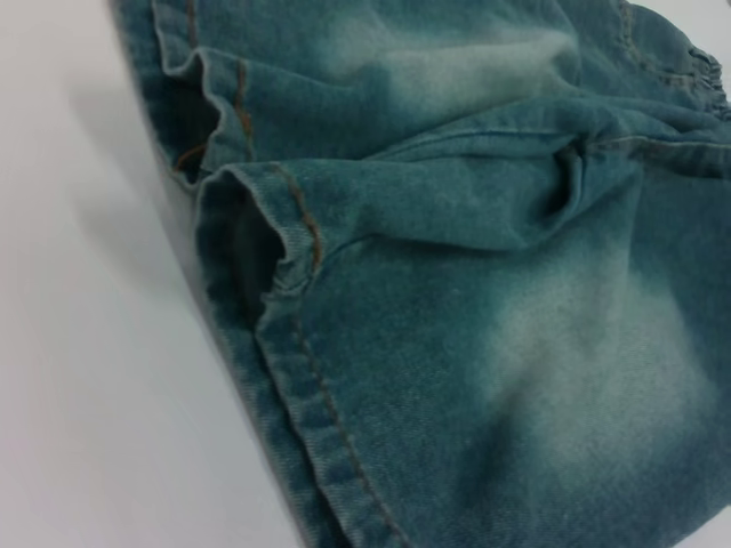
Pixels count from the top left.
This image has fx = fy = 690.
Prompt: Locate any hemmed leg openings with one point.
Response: (246, 244)

